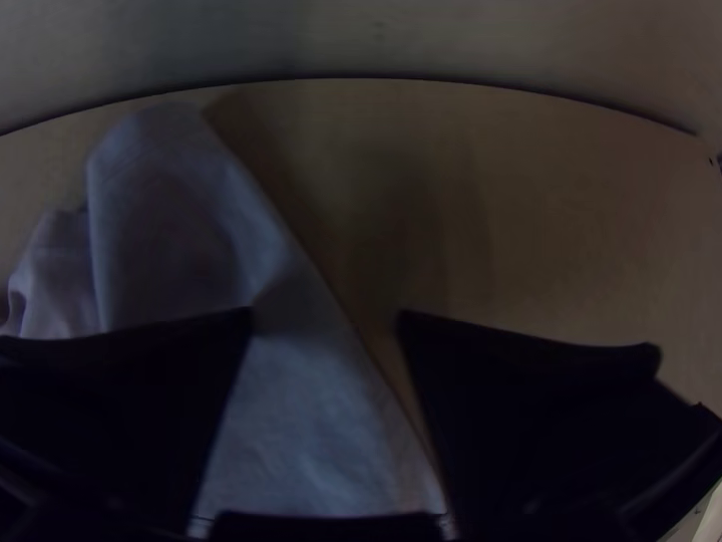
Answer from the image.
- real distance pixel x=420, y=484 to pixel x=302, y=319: 8cm
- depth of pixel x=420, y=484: 11cm
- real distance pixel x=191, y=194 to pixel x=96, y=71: 11cm
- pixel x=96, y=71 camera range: 11cm
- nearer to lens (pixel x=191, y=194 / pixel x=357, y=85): pixel x=191, y=194
